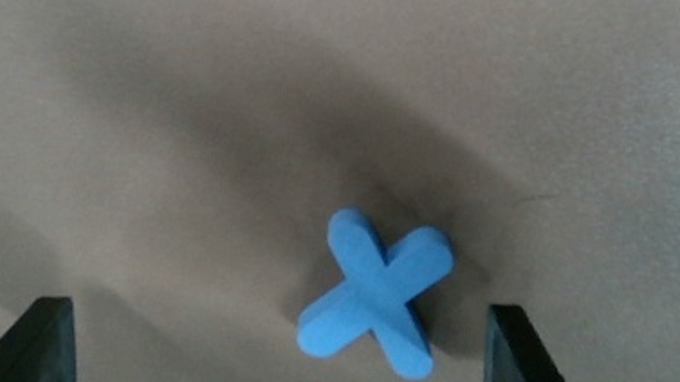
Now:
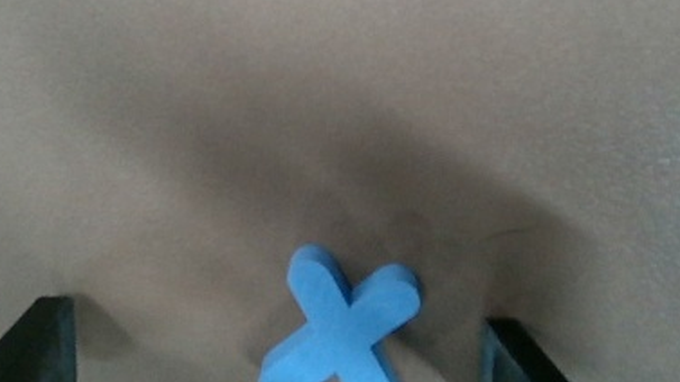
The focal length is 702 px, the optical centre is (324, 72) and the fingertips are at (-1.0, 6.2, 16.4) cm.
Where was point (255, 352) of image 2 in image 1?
[293, 308]
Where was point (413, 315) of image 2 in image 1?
[446, 273]
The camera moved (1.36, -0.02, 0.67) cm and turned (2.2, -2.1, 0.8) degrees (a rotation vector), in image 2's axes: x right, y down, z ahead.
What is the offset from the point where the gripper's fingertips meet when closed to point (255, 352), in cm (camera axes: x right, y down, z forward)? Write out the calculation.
Match in image 1: (293, 308)
Lens distortion: small
Corrected for the turn = (293, 308) rotated by (-2.2, 2.1, -0.8) degrees = (322, 338)
Parallax in x = 322 - 255 = 67 px
Pixels from centre = 322 - 324 = -2 px
Depth = (focal length * move right - pixels from centre * move ahead) / parallax = (702 * 1.36 - (-2) * 0.67) / 67 = (954.72 - (-1.34)) / 67 = 956.06 / 67 = 14.3 cm
Right of the camera = (x - centre x) * depth / focal length = (255 - 324) * 14.3 / 702 = -1.4 cm
Down from the camera = (y - centre y) * depth / focal length = (352 - 72) * 14.3 / 702 = 5.7 cm
Offset = (right, down, depth) - fingertips = (-1.4, 5.7, 14.3) - (-1.0, 6.2, 16.4) = (-0.4, -0.5, -2.1) cm
If I closed now, would that point be between the fingertips? yes
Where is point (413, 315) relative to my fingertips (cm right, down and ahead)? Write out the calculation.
Match in image 1: (446, 273)
Lens distortion: small
Corrected for the turn = (446, 273) rotated by (-2.2, 2.1, -0.8) degrees = (477, 302)
Parallax in x = 477 - 413 = 64 px
Pixels from centre = 477 - 324 = 153 px
Depth = (focal length * move right - pixels from centre * move ahead) / parallax = (702 * 1.36 - 153 * 0.67) / 64 = (954.72 - 102.51) / 64 = 852.21 / 64 = 13.3 cm
Right of the camera = (x - centre x) * depth / focal length = (413 - 324) * 13.3 / 702 = 1.7 cm
Down from the camera = (y - centre y) * depth / focal length = (315 - 72) * 13.3 / 702 = 4.6 cm
Offset = (right, down, depth) - fingertips = (1.7, 4.6, 13.3) - (-1.0, 6.2, 16.4) = (2.7, -1.6, -3.1) cm
If I closed now, would that point be between the fingertips? no
